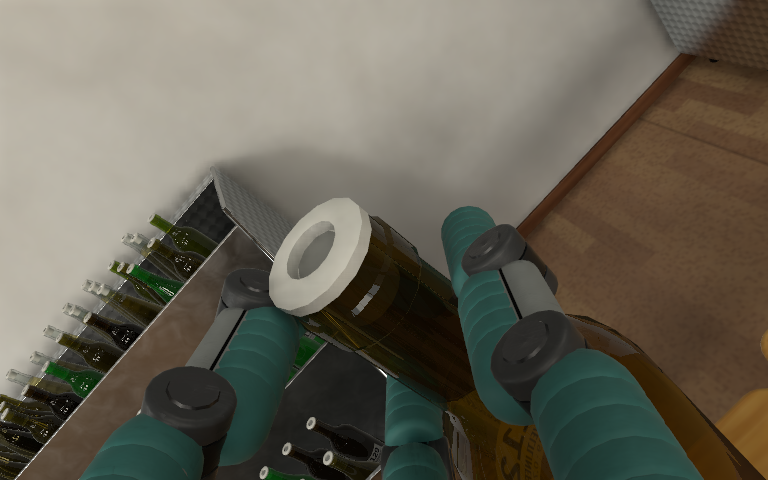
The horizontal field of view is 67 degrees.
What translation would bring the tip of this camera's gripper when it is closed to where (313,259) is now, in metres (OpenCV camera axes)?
(-0.019, -0.015, -0.037)

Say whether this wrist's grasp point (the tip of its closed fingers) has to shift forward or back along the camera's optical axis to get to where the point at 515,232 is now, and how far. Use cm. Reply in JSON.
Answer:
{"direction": "back", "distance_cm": 3.9}

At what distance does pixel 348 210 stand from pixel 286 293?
22mm

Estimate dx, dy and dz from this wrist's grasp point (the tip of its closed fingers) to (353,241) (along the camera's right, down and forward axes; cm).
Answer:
(-0.9, -1.9, -4.8)

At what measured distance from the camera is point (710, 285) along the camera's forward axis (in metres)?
1.58

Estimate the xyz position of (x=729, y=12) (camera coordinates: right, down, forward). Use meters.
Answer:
(0.974, -0.641, 1.634)

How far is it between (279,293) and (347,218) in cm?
2.2

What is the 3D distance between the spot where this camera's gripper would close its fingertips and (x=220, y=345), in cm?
6.2

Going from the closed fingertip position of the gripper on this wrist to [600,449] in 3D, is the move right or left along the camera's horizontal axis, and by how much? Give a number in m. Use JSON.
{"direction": "right", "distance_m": 0.022}

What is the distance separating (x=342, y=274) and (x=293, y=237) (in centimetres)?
2.4

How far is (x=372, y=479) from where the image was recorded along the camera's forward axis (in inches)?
48.78

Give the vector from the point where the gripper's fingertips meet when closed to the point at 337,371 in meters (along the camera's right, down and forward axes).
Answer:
(-0.114, 0.296, 1.224)

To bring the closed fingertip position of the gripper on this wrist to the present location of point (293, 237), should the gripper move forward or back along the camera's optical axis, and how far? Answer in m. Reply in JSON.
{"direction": "back", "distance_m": 0.031}

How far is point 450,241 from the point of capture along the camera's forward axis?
151 millimetres

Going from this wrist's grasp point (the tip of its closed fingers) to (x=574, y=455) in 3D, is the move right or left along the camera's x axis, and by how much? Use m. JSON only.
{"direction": "right", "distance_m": 0.020}

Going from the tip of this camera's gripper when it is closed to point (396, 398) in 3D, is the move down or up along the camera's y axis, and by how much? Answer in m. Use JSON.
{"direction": "down", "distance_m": 0.025}

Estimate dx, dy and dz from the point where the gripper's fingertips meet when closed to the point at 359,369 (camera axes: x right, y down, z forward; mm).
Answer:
(-63, 296, 1245)

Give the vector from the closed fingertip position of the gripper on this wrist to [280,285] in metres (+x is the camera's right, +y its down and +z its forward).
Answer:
(-0.026, -0.009, -0.039)

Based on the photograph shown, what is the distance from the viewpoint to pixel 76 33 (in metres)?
1.39

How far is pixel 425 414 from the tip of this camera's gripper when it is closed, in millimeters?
31
